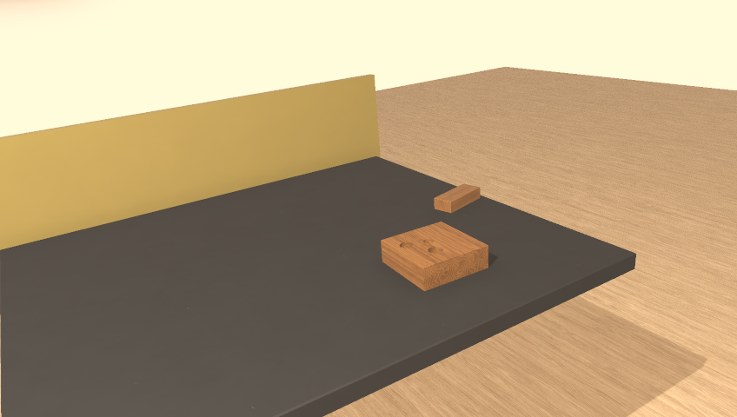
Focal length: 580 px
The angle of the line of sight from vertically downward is 69 degrees.
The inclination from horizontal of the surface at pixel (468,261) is 90 degrees.
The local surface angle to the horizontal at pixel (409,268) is 90 degrees.
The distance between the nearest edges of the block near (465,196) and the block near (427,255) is 0.13 metres.
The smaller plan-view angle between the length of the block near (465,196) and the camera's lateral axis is 46 degrees.
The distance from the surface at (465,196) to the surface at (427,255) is 0.30 metres.
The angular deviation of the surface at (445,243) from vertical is 89 degrees.
